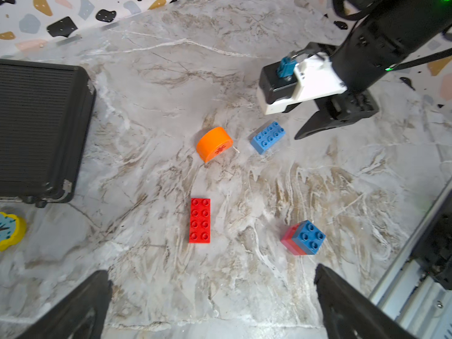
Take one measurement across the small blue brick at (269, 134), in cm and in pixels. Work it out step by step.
Physical span ≈ 6.7 cm
Edges: (254, 148), (280, 126)
Span in the image = √((280 - 254)² + (148 - 126)²) = 34 px
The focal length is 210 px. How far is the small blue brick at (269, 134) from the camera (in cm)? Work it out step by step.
Depth = focal length · physical span / span in the image = 210 · 6.7 / 34 = 41.4 cm
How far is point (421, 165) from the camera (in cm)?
44.2
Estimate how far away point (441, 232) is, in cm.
37.2
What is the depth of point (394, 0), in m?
0.18
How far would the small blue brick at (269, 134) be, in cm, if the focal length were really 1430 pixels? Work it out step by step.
Depth = focal length · physical span / span in the image = 1430 · 6.7 / 34 = 281.8 cm
